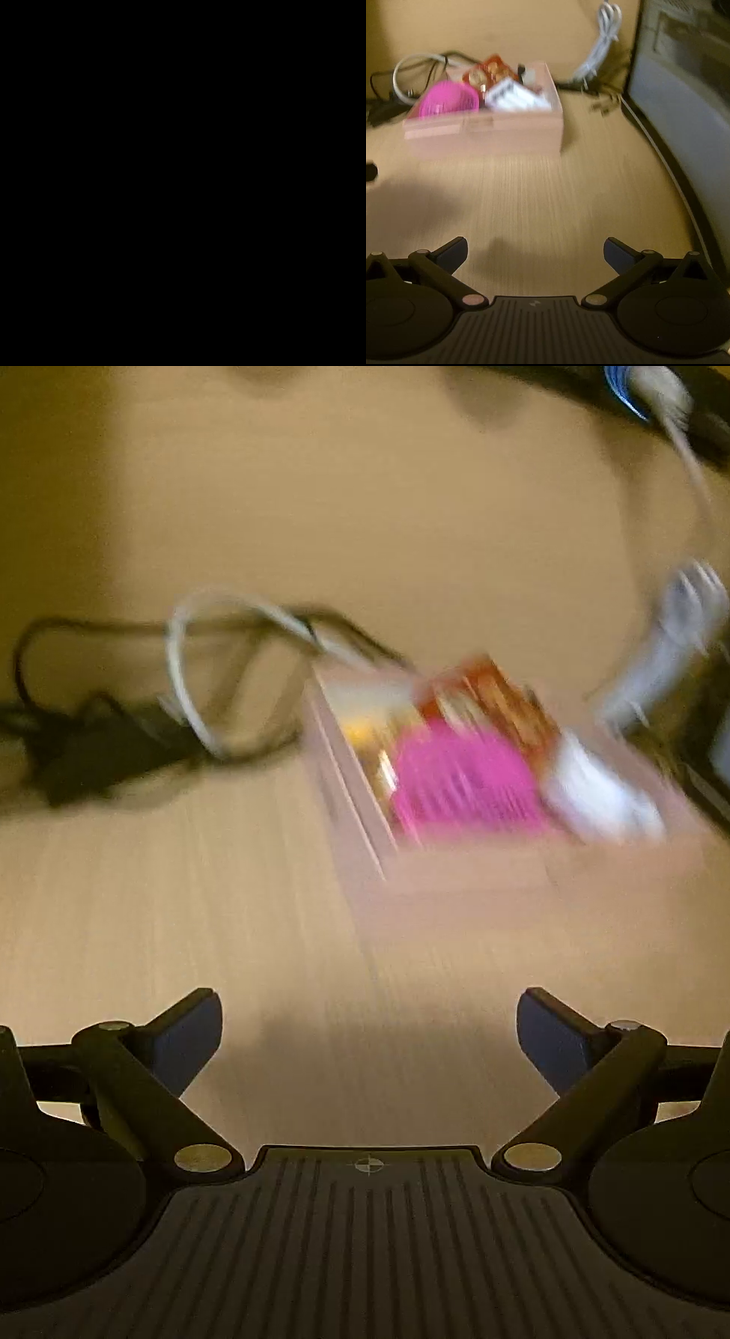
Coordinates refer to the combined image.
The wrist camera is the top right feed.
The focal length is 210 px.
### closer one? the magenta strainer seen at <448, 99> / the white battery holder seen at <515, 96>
That would be the magenta strainer.

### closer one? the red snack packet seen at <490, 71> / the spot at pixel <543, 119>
That would be the spot at pixel <543, 119>.

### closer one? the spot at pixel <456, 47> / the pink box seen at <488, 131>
That would be the pink box seen at <488, 131>.

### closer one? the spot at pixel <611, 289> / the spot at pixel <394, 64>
That would be the spot at pixel <611, 289>.

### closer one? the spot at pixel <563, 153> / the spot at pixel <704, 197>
That would be the spot at pixel <704, 197>.

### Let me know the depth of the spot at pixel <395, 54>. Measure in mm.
Looks like 293 mm.

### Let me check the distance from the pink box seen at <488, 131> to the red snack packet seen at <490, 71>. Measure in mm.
Estimated: 123 mm.

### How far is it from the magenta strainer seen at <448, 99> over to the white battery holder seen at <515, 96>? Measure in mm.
Just about 88 mm.

